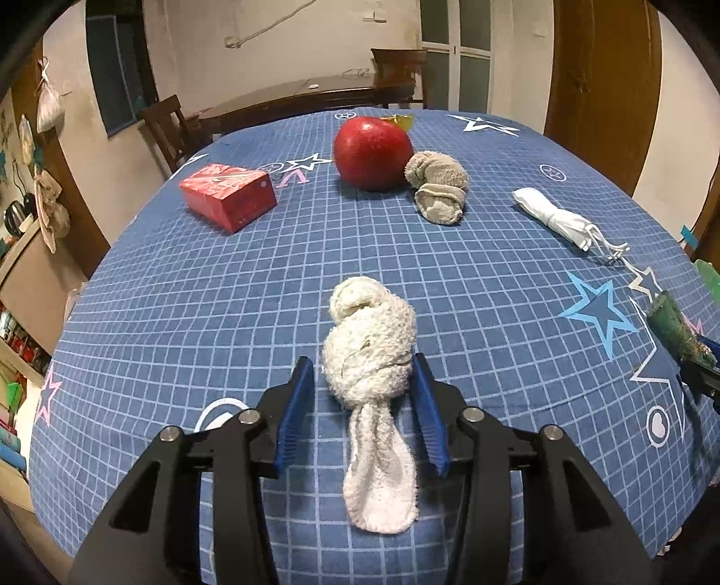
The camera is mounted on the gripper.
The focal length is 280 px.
(1) The surface at (420, 328) — depth?
Solution: The surface at (420, 328) appears at a camera distance of 148 mm.
(2) Would you say the surface at (588, 272) sits under 71 mm away from the camera?
Solution: No
(3) dist the surface at (368, 412) to the surface at (420, 328)?
Solution: The direct distance between the surface at (368, 412) and the surface at (420, 328) works out to 63 mm.
